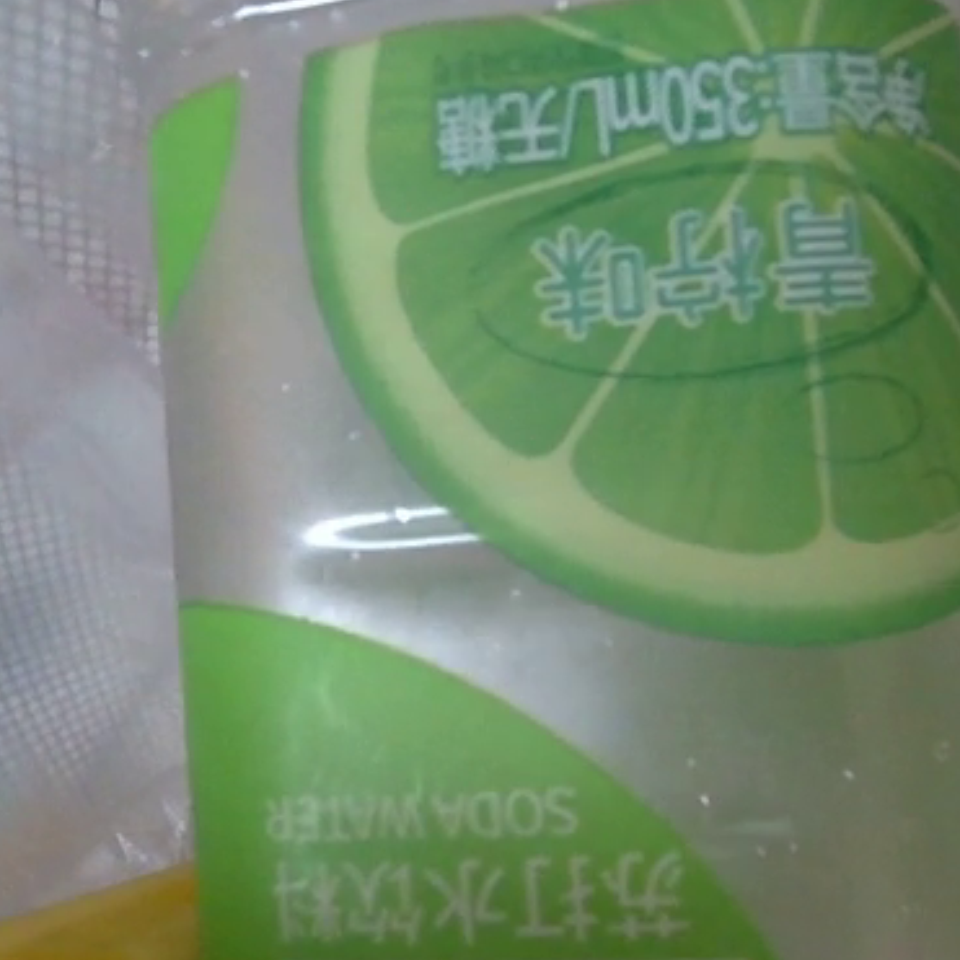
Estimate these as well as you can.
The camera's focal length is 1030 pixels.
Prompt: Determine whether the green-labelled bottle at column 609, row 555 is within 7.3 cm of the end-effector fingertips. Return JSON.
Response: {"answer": true}

